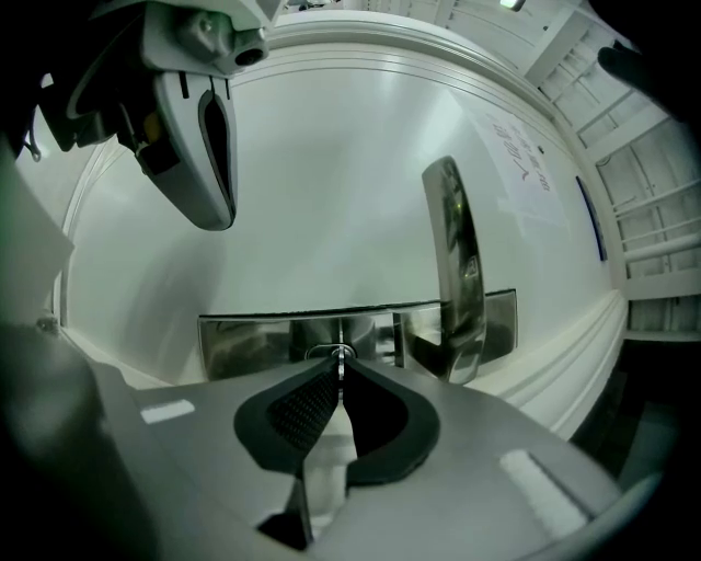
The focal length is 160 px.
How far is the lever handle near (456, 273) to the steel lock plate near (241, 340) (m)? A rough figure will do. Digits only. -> 0.16
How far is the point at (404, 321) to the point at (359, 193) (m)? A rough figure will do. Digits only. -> 0.12
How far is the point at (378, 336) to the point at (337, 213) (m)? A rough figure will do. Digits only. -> 0.11
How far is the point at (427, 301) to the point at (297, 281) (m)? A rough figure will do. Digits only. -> 0.12
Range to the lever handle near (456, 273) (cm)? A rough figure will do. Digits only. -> 8
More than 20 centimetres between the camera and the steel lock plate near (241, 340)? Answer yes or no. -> No
